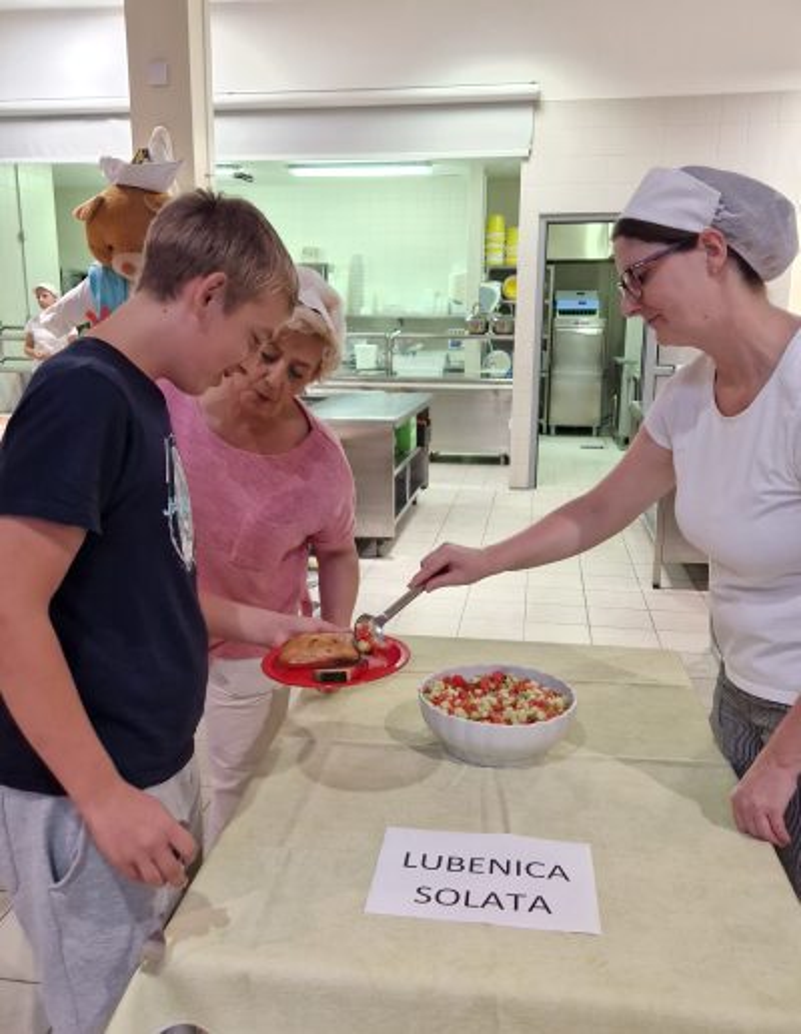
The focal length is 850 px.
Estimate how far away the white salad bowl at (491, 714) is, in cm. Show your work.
Edges: (420, 710), (575, 710)
Actual size ≈ 21.9 cm
Apparent size = 575 - 420 = 155 px
Distance from the camera = focal length * actual size / apparent size = 850 * 21.9 / 155 = 120.1 cm
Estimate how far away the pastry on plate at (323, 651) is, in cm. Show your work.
Edges: (276, 655), (357, 646)
Actual size ≈ 12.1 cm
Apparent size = sqrt((357 - 276)^2 + (655 - 646)^2) = 81 px
Distance from the camera = focal length * actual size / apparent size = 850 * 12.1 / 81 = 127.0 cm
